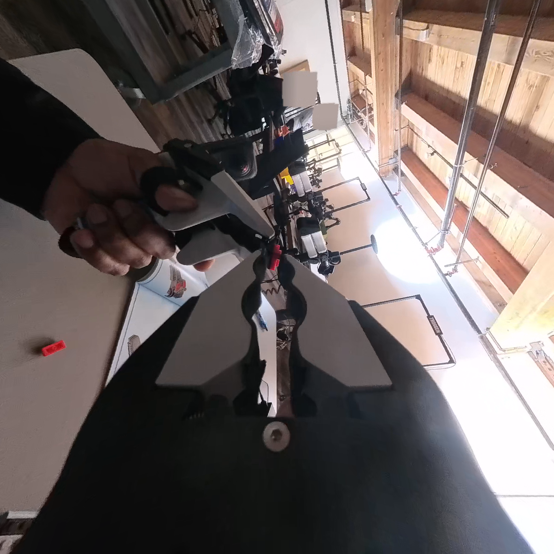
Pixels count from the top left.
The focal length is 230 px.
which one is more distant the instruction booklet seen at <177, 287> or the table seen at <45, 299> instruction booklet
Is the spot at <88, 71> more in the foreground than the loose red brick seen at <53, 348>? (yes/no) No
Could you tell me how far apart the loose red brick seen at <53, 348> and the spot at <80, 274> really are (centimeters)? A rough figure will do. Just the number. 8
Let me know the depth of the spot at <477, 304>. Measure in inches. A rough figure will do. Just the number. 143
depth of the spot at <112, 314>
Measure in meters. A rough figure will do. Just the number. 0.28
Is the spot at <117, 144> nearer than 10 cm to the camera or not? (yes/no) No
